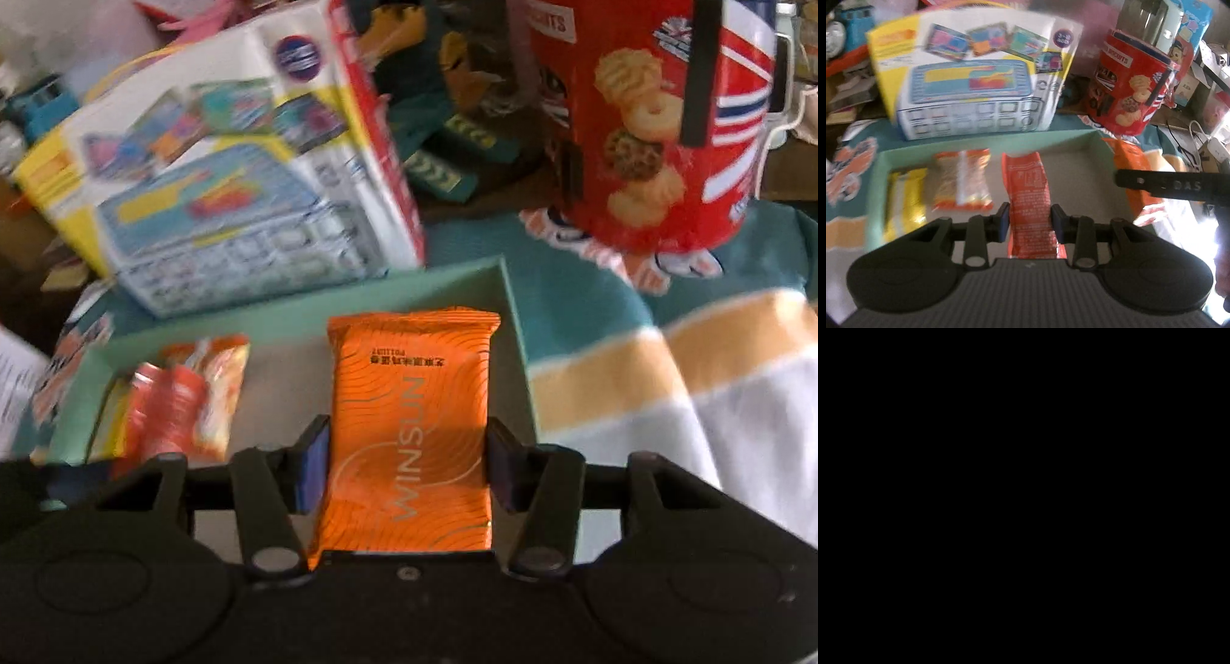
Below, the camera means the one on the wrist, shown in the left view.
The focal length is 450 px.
The distance from the orange packet at <408, 422> to the round red biscuit tin at <650, 101> is 0.226 m.
When the round red biscuit tin at <650, 101> and the orange packet at <408, 422> are compared by distance to the camera, the closer is the orange packet.
Relative to the camera, the spot at pixel <661, 237> sits at a depth of 0.286 m.
